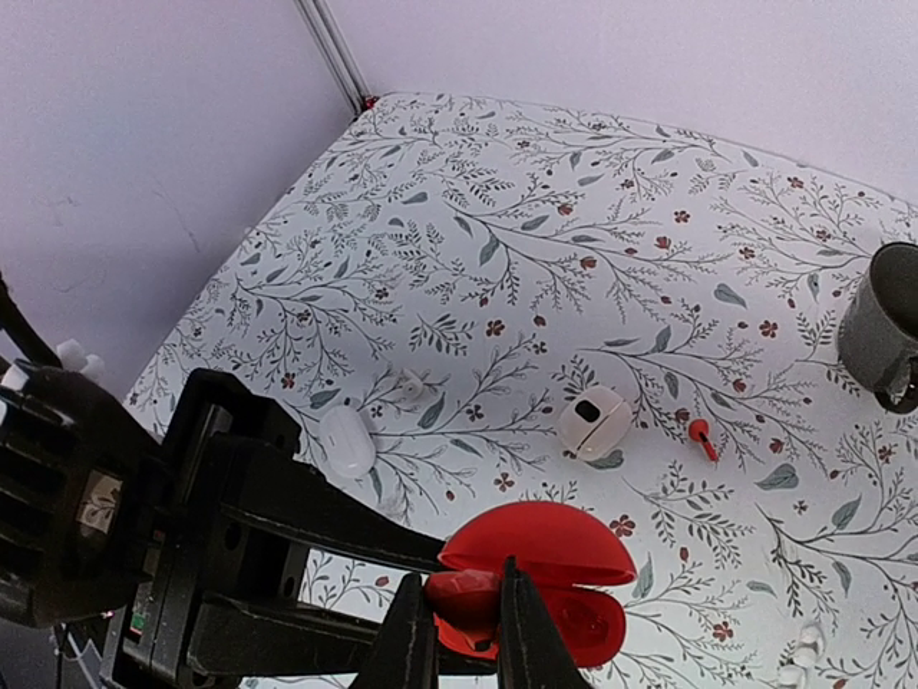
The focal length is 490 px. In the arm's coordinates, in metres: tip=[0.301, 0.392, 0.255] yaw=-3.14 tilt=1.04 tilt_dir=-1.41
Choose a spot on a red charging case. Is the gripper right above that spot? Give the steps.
Red charging case: at (562, 546)
Spot straight below the gripper: (565, 610)
Offset right in the image ≈ 0.020 m
Offset up in the image ≈ 0.009 m
Image right, in the arm's axes = (cos(yaw), sin(yaw)) = (cos(-3.14), sin(-3.14)) = (-1.000, -0.002)
Image up, in the arm's axes = (-sin(yaw), cos(yaw)) = (0.002, -1.000)
Move = offset right × image right + offset up × image up = 0.020 × (-1.000, -0.002) + 0.009 × (0.002, -1.000) = (-0.020, -0.009) m
Target = tip + move = (0.301, 0.392) + (-0.020, -0.009) = (0.281, 0.383) m
Distance to move = √((-0.020)² + (-0.009)²) = 0.022 m
Lined up (within 0.02 m)? 0.022 ≥ 0.02, so no
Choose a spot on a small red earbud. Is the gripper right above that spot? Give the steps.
Small red earbud: at (699, 431)
Spot straight below the gripper: (565, 610)
Offset right in the image ≈ 0.108 m
Offset up in the image ≈ 0.109 m
Image right, in the arm's axes = (cos(yaw), sin(yaw)) = (cos(-3.14), sin(-3.14)) = (-1.000, -0.002)
Image up, in the arm's axes = (-sin(yaw), cos(yaw)) = (0.002, -1.000)
Move = offset right × image right + offset up × image up = 0.108 × (-1.000, -0.002) + 0.109 × (0.002, -1.000) = (-0.108, -0.109) m
Target = tip + move = (0.301, 0.392) + (-0.108, -0.109) = (0.193, 0.283) m
Distance to move = √((-0.108)² + (-0.109)²) = 0.153 m
Lined up (within 0.02 m)? 0.153 ≥ 0.02, so no
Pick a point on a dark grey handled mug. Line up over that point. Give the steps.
Dark grey handled mug: at (878, 333)
Spot straight below the gripper: (565, 610)
Offset right in the image ≈ 0.247 m
Offset up in the image ≈ 0.130 m
Image right, in the arm's axes = (cos(yaw), sin(yaw)) = (cos(-3.14), sin(-3.14)) = (-1.000, -0.002)
Image up, in the arm's axes = (-sin(yaw), cos(yaw)) = (0.002, -1.000)
Move = offset right × image right + offset up × image up = 0.247 × (-1.000, -0.002) + 0.130 × (0.002, -1.000) = (-0.247, -0.130) m
Target = tip + move = (0.301, 0.392) + (-0.247, -0.130) = (0.054, 0.262) m
Distance to move = √((-0.247)² + (-0.130)²) = 0.279 m
Lined up before moving (within 0.02 m)? 0.279 ≥ 0.02, so no
